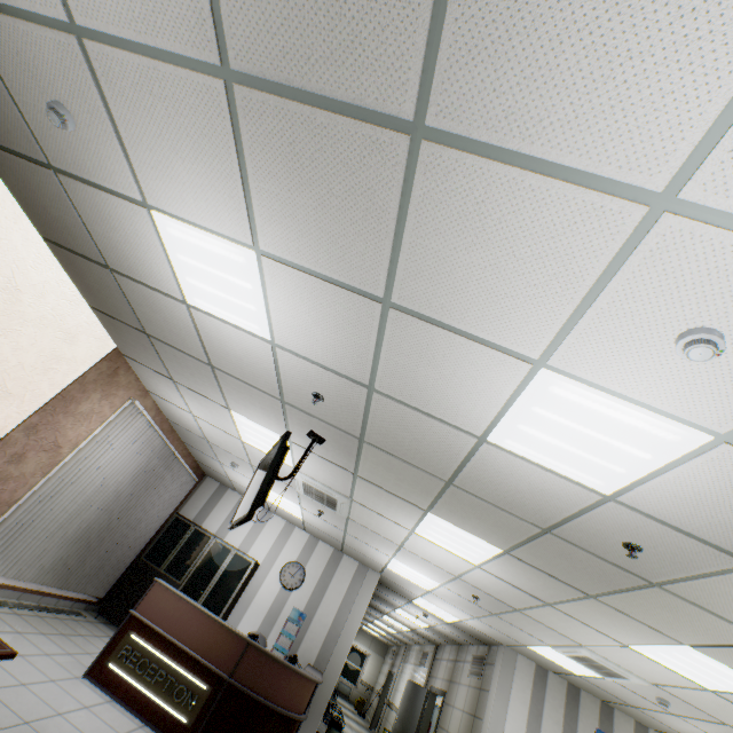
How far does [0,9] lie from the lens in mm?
2123

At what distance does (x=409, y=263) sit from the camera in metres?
2.08

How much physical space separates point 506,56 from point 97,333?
5.70 meters

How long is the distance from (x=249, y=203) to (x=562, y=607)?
587 centimetres

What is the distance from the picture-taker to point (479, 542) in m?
4.50

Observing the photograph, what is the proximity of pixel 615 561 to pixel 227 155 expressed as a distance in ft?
14.8

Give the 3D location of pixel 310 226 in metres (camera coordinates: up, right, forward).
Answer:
(0.84, -0.33, 2.21)

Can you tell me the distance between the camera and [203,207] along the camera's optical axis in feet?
8.25

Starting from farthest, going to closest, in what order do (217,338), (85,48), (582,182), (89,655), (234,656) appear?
(89,655) → (234,656) → (217,338) → (85,48) → (582,182)

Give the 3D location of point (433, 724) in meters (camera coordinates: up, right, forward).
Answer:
(-12.36, 2.31, 12.66)

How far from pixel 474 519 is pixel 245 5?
445 cm

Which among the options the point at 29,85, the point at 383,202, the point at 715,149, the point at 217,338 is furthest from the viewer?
the point at 217,338

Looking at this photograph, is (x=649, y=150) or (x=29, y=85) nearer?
(x=649, y=150)

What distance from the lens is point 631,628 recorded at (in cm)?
427

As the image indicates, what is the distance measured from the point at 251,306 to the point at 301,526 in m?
7.02

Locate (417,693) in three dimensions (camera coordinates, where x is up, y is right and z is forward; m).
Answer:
(-10.35, 1.61, 11.60)

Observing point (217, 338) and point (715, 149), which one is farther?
point (217, 338)

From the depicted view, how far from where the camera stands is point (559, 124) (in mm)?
1352

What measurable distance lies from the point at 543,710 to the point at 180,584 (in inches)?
305

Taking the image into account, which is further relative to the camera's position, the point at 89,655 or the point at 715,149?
the point at 89,655

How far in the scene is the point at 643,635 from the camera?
4258 millimetres

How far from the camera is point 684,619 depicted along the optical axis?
3.55 m

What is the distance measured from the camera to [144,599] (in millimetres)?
5059
